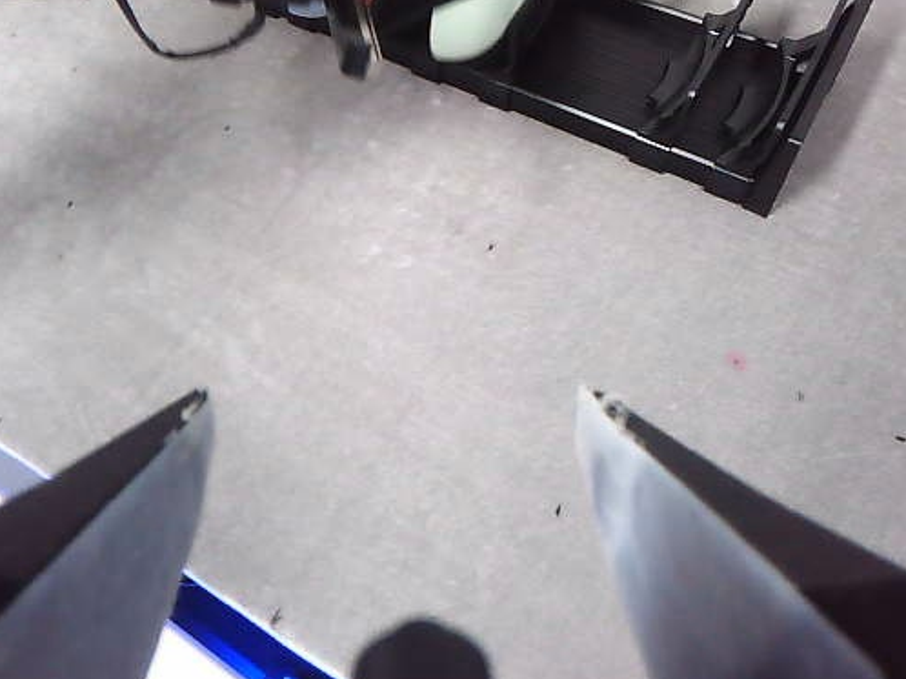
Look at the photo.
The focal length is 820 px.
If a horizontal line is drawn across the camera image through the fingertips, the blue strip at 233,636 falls below it.
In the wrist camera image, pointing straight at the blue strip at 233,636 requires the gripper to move down.
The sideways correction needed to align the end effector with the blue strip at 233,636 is 3.8 inches to the left.
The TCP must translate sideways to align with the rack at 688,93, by 6.8 inches to the right.
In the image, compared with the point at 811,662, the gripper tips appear higher.
